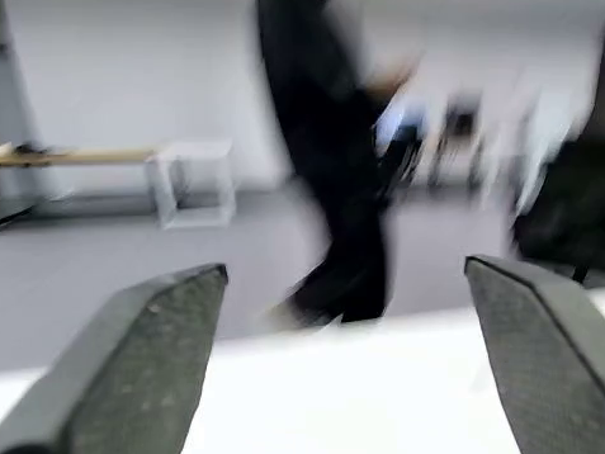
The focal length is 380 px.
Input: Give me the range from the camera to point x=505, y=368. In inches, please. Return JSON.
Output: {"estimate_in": 3}
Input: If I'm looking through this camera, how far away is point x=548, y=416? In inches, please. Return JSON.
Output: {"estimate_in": 2}
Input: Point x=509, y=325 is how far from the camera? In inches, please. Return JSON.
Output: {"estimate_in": 3}
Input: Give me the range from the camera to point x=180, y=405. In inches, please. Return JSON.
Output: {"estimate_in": 3}
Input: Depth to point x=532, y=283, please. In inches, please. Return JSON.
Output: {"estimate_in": 3}
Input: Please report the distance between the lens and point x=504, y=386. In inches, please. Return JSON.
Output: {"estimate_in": 3}
